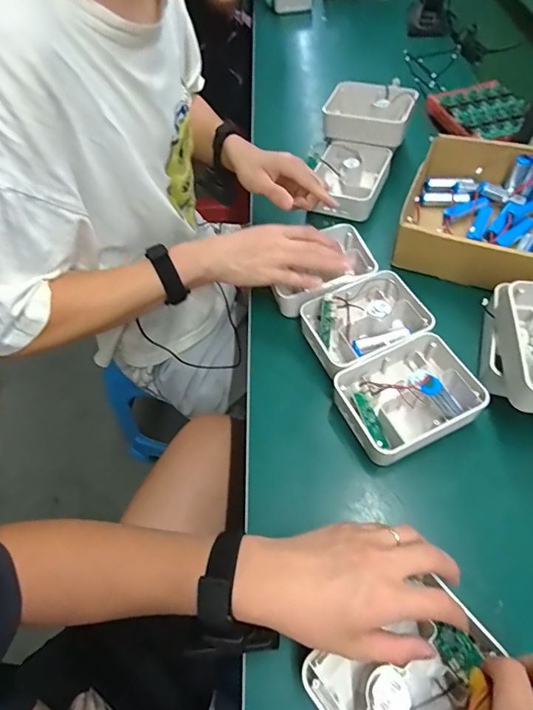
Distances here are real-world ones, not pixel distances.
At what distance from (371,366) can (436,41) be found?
85.9cm

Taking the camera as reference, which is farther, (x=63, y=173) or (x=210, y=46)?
(x=210, y=46)

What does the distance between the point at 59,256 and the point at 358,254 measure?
0.348 m

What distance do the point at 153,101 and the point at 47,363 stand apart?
1037mm

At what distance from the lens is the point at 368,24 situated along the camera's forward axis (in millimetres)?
981

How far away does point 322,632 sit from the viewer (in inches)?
11.12

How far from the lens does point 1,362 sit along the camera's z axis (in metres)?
1.265

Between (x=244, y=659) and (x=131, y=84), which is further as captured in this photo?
(x=131, y=84)

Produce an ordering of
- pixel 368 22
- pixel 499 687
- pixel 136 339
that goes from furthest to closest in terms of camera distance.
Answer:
pixel 368 22 > pixel 136 339 > pixel 499 687

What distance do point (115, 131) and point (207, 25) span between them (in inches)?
37.25

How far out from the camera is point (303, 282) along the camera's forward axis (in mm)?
481

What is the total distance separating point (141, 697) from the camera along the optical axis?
18.42 inches

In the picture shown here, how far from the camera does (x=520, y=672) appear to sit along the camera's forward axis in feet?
0.828

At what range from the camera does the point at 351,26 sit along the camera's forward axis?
0.997m

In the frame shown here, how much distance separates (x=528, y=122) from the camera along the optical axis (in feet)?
1.935

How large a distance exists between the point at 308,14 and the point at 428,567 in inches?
49.32

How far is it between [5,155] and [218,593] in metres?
0.383

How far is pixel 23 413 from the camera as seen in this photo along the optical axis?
127.2cm

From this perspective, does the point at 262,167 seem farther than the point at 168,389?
No

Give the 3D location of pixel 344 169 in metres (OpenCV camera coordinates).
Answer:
(0.120, -0.286, 0.641)

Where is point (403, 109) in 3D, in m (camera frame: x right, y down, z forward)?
(0.202, -0.363, 0.614)

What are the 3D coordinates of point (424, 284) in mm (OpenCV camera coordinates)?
(204, -91, 539)

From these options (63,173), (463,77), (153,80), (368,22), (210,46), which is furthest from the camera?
(210,46)
